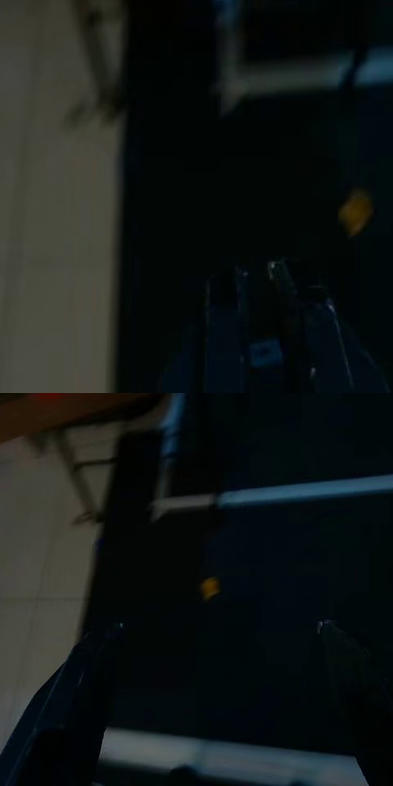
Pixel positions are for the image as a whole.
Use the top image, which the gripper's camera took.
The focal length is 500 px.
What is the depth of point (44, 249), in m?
0.803
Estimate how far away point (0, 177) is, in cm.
86.1
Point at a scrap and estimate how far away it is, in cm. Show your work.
Location: (354, 210)
Edges: (344, 203), (367, 222)
Size in the image = sqrt((367 - 344)^2 + (222 - 203)^2) = 30 px
Physical size: about 4.5 cm
Depth = focal length * physical size / size in the image = 500 * 4.5 / 30 = 75.0 cm
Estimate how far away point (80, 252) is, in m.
0.792
